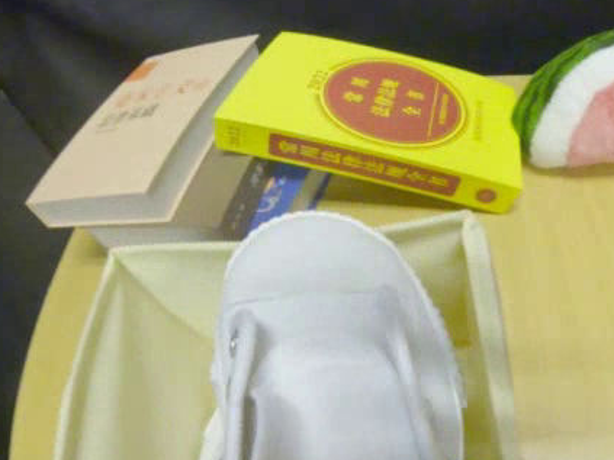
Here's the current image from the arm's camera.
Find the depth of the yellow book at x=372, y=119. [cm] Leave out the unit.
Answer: 38.5
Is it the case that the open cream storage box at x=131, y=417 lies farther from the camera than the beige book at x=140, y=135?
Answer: no
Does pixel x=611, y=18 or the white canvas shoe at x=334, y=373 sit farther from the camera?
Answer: pixel x=611, y=18
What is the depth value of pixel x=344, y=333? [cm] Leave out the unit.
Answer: 14.8
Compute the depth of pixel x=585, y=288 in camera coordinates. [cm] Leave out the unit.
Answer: 31.1
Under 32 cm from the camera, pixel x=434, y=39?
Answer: no
